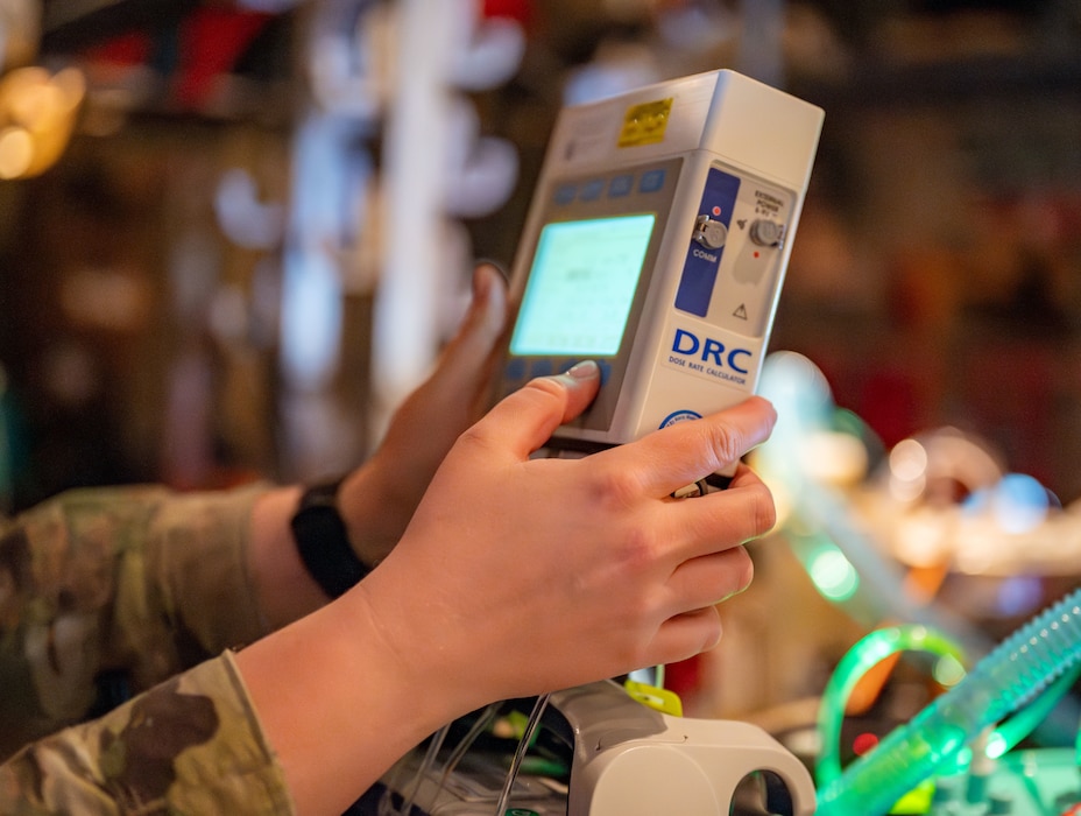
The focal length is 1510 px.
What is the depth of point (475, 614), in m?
0.543
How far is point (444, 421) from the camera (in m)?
0.762
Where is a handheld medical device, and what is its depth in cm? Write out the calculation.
Pixel: (661, 248)
Endpoints: (573, 444), (737, 74)
Apparent span = sqrt((737 - 573)^2 + (444 - 74)^2) = 405 px
Actual span: about 16.5 cm
Distance = focal length * actual span / apparent span = 1510 * 16.5 / 405 = 61.5 cm
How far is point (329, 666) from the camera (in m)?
0.547
